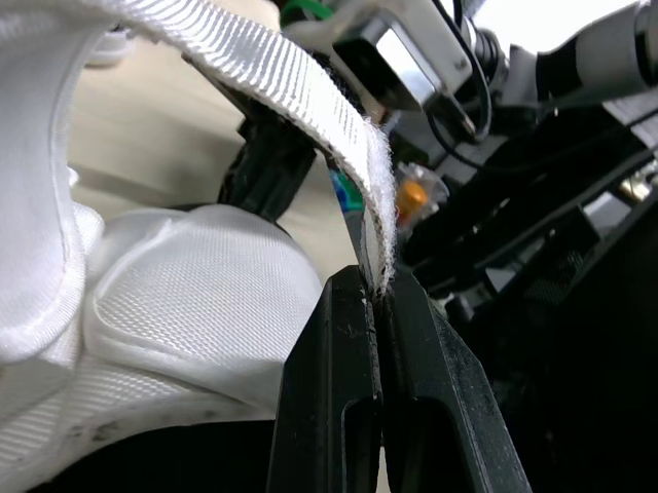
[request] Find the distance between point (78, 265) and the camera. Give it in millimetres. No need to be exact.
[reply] 97 mm
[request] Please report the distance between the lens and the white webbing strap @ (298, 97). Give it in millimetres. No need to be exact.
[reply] 65 mm
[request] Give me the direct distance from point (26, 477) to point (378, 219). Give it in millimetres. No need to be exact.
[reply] 96 mm
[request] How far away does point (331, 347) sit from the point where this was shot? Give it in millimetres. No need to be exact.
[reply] 64 mm
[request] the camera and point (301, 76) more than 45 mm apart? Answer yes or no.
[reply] yes
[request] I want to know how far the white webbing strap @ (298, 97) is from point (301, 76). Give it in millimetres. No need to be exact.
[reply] 5 mm
